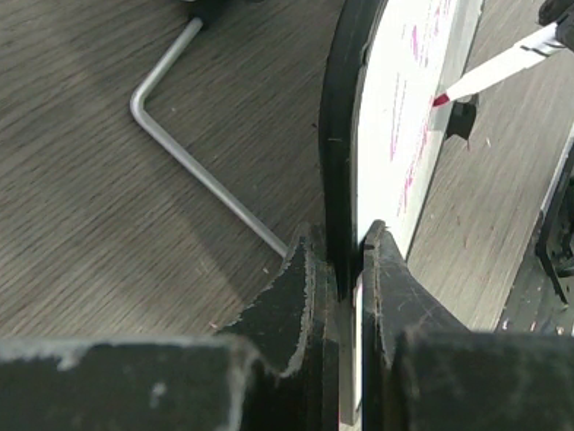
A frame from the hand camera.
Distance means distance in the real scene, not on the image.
What's the straight distance from pixel (139, 37) over to pixel (305, 69)? about 9.2 cm
If I'm looking through this camera, how far away is pixel (289, 76)? about 27.9 cm
Depth estimate for pixel (253, 358), please. about 3.7 cm
